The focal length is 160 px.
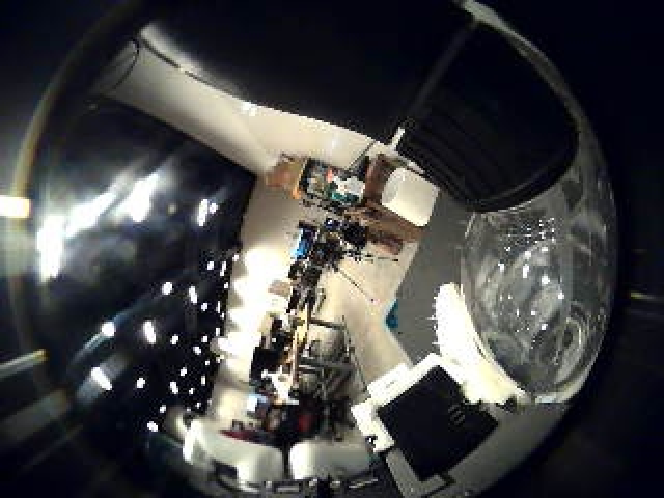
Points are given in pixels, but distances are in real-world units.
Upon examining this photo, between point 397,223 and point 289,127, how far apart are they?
1.395 m

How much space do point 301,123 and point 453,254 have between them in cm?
151.0

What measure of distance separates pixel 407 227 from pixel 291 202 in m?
5.039

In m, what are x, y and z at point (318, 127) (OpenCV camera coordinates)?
(-0.103, -1.048, 1.176)

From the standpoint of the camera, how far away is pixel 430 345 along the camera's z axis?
0.306 meters

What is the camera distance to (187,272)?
11.067ft

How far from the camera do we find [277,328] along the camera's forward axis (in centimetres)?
495.4

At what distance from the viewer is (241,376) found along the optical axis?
4.606 meters

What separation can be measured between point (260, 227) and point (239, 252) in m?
1.310

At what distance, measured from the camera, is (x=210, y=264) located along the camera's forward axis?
4.339 m

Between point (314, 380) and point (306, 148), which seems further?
point (314, 380)

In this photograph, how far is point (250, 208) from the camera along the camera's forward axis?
5.643 metres

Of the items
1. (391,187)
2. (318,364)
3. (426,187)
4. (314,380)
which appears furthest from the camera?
(314,380)

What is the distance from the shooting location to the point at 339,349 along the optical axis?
244.7cm

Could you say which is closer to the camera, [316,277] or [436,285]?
[436,285]

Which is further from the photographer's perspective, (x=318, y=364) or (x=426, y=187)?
(x=318, y=364)

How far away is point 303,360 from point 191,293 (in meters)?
4.324

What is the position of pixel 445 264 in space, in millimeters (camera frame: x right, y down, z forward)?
(313, 50, 367)

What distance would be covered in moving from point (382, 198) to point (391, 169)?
0.919ft

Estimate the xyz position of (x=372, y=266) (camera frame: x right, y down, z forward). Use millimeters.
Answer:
(721, 350, 2617)

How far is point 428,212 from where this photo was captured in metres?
0.878

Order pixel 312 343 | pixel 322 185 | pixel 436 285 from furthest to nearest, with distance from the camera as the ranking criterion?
pixel 312 343, pixel 322 185, pixel 436 285

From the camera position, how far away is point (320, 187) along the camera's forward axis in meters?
1.335
